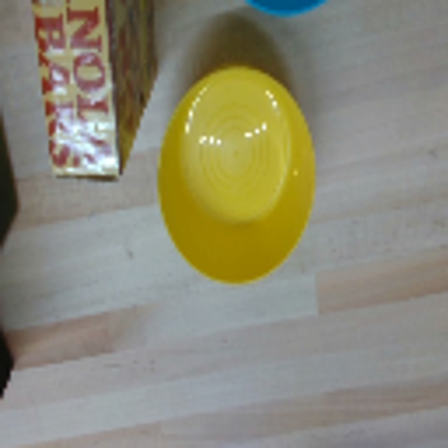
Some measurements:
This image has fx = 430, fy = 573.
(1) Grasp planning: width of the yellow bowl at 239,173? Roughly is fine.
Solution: About 11cm, judging by the image.
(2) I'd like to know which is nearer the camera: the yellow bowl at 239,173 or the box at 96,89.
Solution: Should be the box.
